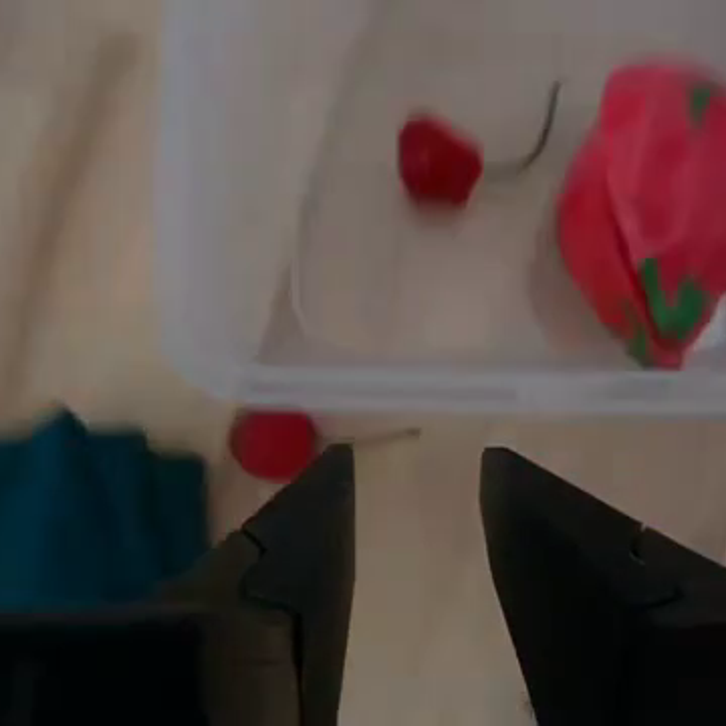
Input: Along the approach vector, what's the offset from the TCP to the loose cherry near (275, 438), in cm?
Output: About 7.1 cm.
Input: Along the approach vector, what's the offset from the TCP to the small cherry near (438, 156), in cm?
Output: About 8.6 cm.
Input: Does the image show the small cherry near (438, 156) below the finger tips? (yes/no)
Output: No.
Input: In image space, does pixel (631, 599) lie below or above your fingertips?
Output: Below.
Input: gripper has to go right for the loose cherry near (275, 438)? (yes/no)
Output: No.
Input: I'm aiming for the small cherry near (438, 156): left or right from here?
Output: Right.
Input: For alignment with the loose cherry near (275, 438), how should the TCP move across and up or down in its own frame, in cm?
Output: Left 3.4 cm / down 2.7 cm.
